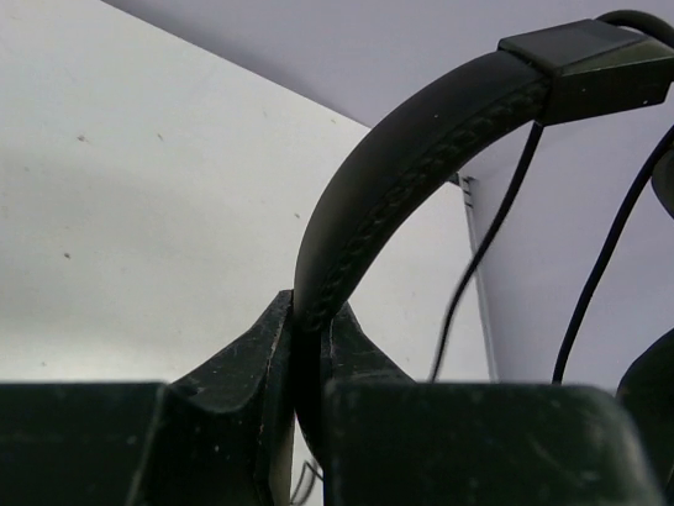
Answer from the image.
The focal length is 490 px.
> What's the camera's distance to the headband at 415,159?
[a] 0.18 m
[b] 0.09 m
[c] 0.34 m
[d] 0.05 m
b
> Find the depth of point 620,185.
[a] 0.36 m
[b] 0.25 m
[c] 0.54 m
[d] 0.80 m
d
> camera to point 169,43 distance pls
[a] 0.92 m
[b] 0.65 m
b
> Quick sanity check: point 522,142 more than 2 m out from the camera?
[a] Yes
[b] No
b
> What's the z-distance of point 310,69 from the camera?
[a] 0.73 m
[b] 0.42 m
a
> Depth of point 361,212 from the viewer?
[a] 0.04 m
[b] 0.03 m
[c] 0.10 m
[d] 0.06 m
c
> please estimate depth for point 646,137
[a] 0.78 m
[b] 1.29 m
a
